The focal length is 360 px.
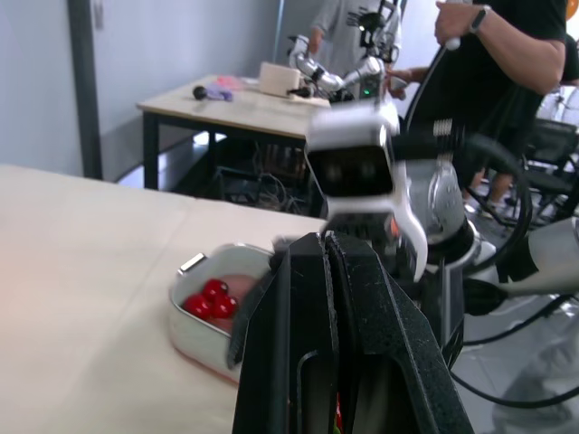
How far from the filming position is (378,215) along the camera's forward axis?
0.194 m

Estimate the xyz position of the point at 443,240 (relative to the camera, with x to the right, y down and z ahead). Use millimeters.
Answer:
(118, 18, 280)

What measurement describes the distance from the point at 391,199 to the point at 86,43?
119.5 centimetres

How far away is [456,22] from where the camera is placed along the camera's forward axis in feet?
2.847

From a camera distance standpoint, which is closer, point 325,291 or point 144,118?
point 325,291

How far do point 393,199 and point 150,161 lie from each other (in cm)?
124.0

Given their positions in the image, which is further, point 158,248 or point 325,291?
point 158,248

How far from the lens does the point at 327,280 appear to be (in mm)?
71

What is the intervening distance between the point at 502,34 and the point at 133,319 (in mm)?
1009

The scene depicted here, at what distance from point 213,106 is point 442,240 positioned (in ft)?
4.020

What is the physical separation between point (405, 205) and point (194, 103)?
129.6 centimetres

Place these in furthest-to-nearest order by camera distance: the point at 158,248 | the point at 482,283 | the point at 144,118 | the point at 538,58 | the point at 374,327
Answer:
the point at 144,118 > the point at 538,58 > the point at 158,248 > the point at 482,283 > the point at 374,327

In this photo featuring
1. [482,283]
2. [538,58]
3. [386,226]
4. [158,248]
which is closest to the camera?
[386,226]

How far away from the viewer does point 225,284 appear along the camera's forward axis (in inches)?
16.81

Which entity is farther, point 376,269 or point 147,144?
point 147,144

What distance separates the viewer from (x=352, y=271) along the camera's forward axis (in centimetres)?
7.2

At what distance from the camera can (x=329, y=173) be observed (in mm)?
193

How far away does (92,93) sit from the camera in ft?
3.658

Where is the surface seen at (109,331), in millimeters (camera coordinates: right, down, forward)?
(-202, 125, 388)

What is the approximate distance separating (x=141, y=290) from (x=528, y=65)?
39.71 inches

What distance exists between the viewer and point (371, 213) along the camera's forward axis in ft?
0.642

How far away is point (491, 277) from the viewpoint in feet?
1.078

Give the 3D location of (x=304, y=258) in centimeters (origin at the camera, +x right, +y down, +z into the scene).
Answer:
(0.2, 0.9, 7.6)
